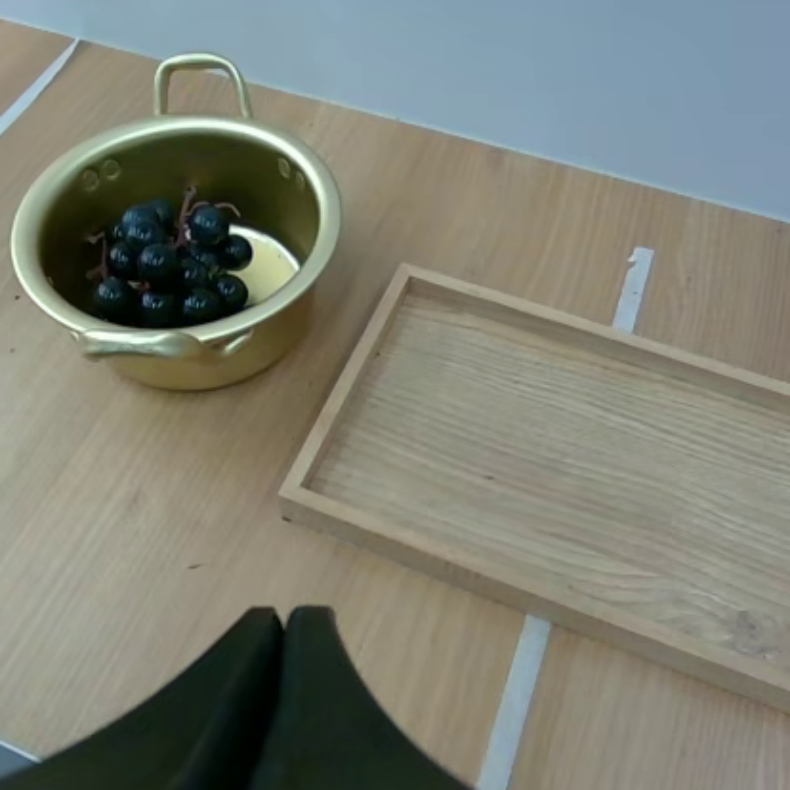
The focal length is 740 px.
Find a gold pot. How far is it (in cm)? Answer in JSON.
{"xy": [237, 161], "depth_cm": 42.9}
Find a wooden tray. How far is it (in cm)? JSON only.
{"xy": [644, 495], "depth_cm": 36.7}
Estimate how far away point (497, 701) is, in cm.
32.5
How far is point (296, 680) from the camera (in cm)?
9.1
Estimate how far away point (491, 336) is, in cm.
41.6
